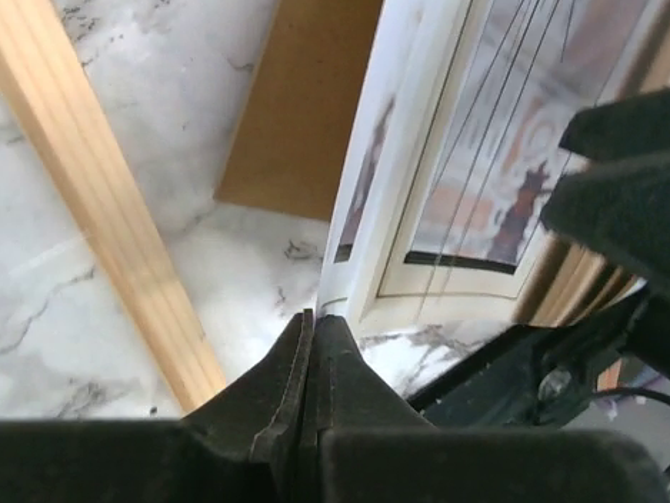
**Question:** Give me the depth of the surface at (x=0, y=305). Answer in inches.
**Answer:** 6.6

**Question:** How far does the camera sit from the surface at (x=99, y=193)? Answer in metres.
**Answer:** 0.150

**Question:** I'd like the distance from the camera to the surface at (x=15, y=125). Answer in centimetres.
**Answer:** 14.7

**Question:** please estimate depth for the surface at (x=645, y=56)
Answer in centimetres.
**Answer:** 25.6

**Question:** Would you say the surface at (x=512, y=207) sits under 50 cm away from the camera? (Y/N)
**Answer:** Y

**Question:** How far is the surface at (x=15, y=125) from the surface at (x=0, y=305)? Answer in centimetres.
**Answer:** 5.5

